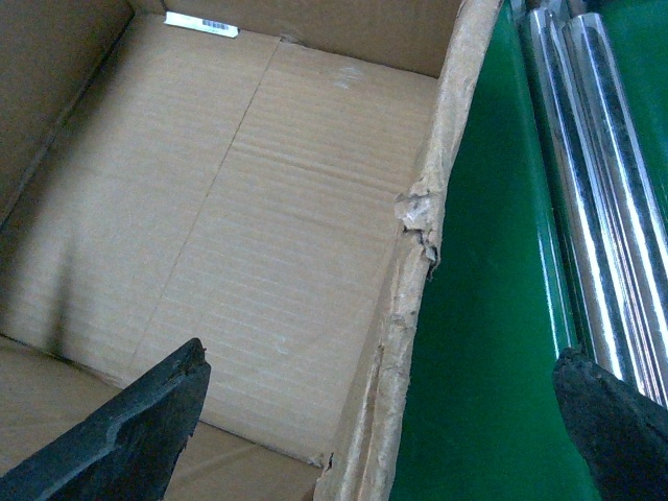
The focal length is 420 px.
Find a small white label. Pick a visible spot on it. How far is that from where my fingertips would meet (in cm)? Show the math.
Where the fingertips would meet: pixel (377, 353), depth ≈ 10.1 cm
Small white label: pixel (200, 26), depth ≈ 36.0 cm
Ahead = object depth - fingertip depth = 36.0 - 10.1 = 25.9 cm
Right of the fingertips ≈ -13.0 cm
Down from the fingertips ≈ -22.7 cm
Distance = √(ahead² + right² + down²) = √(25.9² + (-13.0)² + (-22.7)²) = 36.8 cm
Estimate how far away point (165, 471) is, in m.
0.083
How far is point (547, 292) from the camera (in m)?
0.297
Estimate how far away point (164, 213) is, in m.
0.309
